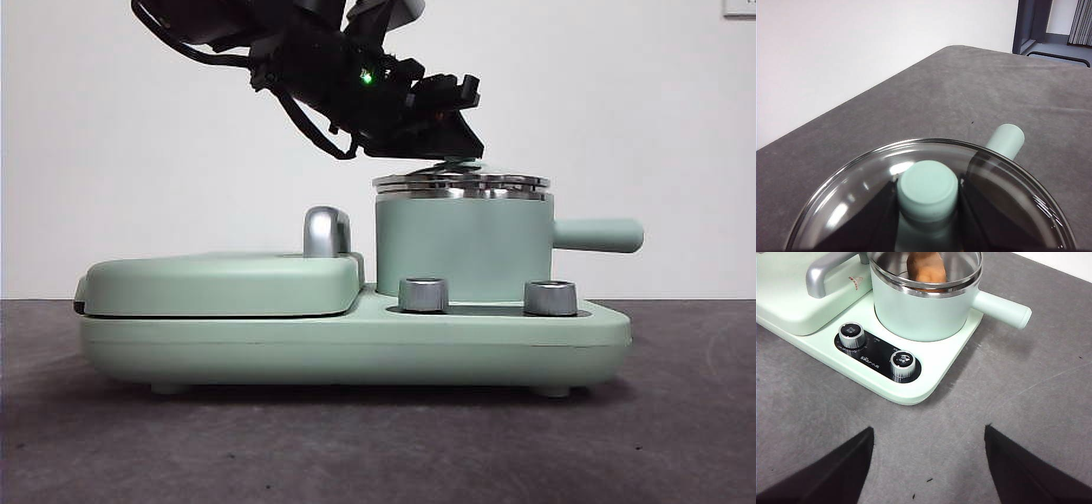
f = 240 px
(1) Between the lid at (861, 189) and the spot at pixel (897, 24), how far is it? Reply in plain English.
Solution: I get 52.1 cm.
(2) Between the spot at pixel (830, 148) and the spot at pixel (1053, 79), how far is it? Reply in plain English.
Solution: I get 52.6 cm.
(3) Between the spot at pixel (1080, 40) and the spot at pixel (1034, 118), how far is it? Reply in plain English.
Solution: I get 279.2 cm.
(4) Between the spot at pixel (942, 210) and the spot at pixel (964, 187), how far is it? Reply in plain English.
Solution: I get 1.4 cm.
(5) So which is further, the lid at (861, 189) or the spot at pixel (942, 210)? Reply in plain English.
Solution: The lid at (861, 189) is the farther one.
